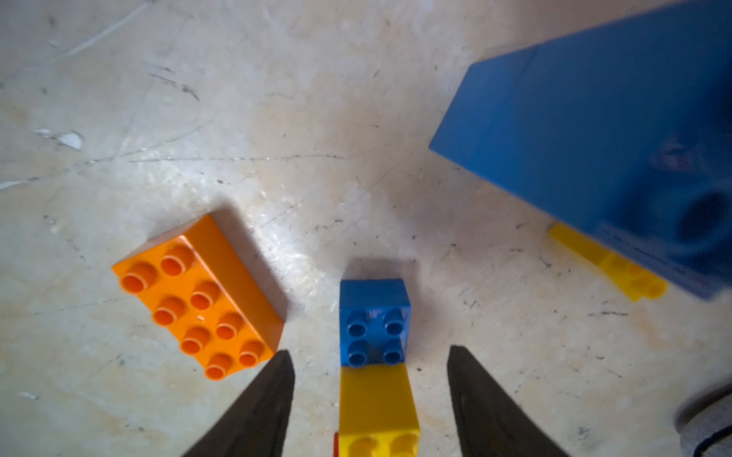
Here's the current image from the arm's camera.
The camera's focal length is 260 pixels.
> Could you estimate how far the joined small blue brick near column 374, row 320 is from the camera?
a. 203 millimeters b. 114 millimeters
b
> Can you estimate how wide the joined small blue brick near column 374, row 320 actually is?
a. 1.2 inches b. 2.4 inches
a
